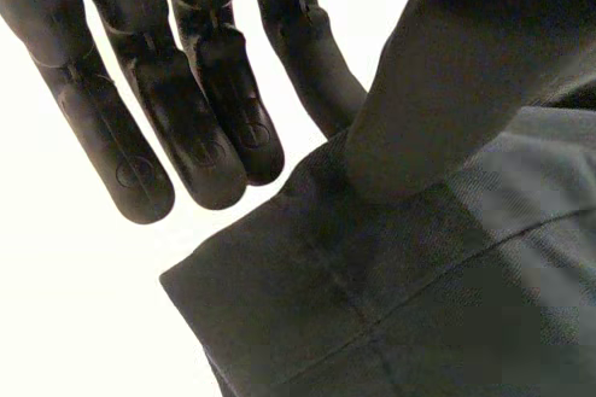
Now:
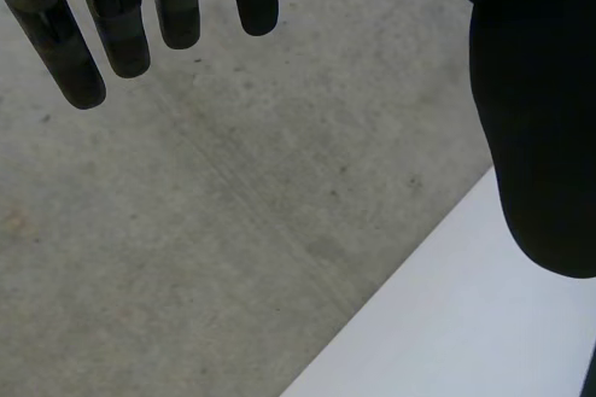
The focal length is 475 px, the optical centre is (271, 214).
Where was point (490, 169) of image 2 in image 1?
hidden
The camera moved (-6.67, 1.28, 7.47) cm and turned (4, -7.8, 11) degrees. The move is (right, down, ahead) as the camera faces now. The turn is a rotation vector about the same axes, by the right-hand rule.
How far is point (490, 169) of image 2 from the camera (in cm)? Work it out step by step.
Match in image 1: hidden, so can't triangulate
Depth ~ 77.4 cm
